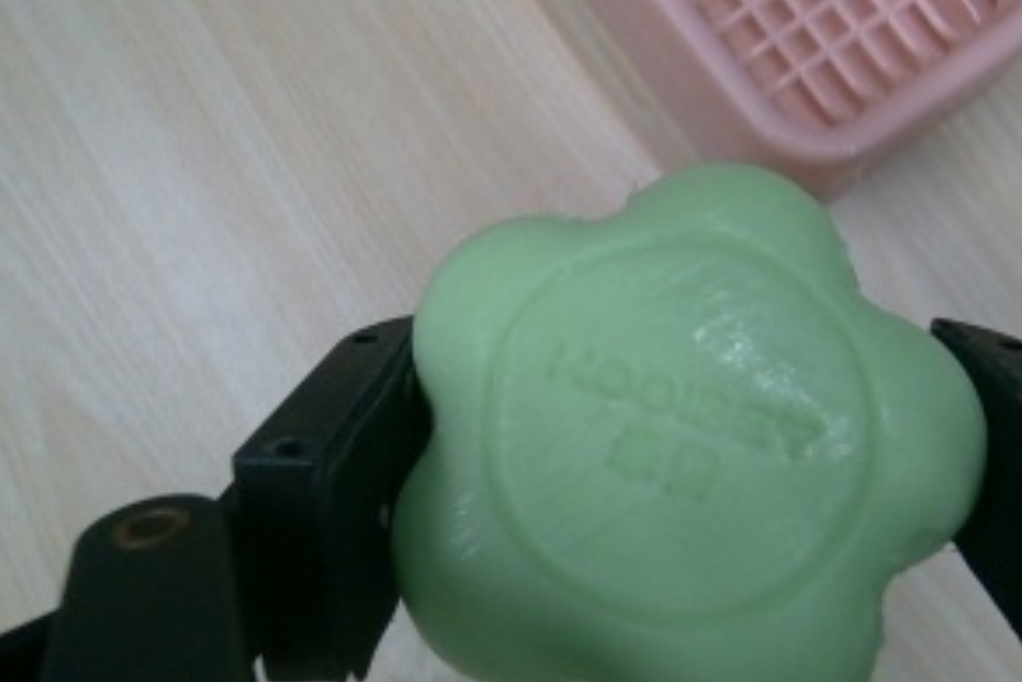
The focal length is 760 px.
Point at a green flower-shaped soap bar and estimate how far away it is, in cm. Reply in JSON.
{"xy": [701, 459], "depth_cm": 6.9}
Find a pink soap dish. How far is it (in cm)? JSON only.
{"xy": [817, 12], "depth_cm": 18.8}
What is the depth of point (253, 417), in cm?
18.4
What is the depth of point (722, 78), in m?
0.16
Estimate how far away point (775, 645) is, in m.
0.07
